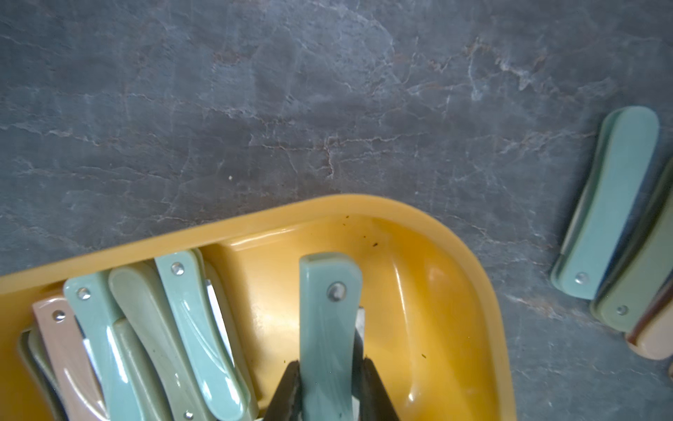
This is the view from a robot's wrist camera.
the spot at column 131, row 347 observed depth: 127 millimetres
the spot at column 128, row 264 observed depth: 120 millimetres
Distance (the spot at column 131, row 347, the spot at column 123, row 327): 11 millimetres
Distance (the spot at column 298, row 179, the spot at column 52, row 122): 143 millimetres
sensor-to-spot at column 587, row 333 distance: 146 millimetres
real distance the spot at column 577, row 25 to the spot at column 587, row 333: 164 millimetres
